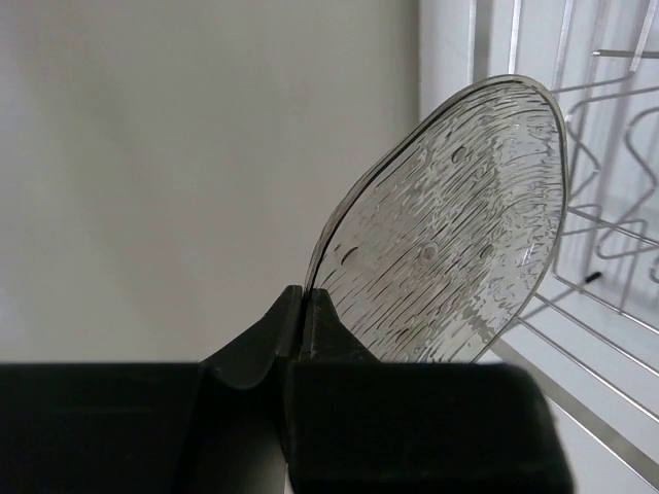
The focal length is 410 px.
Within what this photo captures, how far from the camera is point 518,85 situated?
16.3 centimetres

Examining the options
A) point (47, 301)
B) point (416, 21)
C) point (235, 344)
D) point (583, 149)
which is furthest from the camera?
point (416, 21)

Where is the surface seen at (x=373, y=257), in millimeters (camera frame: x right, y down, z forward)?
(20, 3, 160)

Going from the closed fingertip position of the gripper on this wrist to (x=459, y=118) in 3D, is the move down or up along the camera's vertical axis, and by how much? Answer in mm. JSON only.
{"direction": "up", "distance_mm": 67}

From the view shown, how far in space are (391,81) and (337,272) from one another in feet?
1.215

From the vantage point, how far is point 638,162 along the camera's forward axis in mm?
267

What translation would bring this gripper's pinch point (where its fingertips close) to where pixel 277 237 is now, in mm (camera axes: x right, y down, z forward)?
(-48, -33, 335)

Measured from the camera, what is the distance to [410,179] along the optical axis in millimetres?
153

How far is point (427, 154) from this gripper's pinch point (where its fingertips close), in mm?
70

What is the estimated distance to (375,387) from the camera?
33 mm

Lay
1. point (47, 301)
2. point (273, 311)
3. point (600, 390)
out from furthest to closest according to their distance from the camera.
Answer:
point (47, 301) → point (600, 390) → point (273, 311)

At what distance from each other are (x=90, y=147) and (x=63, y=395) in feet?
1.293

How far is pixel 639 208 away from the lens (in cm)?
27.6

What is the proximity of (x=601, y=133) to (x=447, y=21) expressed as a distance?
189 millimetres

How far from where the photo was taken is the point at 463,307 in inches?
8.16

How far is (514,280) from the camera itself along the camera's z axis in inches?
8.71

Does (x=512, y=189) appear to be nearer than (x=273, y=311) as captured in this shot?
No

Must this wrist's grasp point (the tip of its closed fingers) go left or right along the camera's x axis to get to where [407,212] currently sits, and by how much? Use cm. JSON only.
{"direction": "right", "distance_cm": 3.9}

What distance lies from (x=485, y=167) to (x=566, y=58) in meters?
0.187

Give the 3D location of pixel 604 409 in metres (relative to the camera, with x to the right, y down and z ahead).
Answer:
(0.254, 0.142, 0.359)

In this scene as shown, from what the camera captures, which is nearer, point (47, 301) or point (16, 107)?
point (16, 107)

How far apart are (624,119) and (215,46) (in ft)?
1.089

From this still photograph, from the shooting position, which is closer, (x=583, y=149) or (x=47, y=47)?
(x=583, y=149)

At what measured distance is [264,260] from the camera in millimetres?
492

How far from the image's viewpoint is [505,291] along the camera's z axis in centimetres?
22.1

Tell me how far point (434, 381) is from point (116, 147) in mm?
407

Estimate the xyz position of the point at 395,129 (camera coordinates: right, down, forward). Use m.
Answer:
(0.089, -0.146, 0.484)
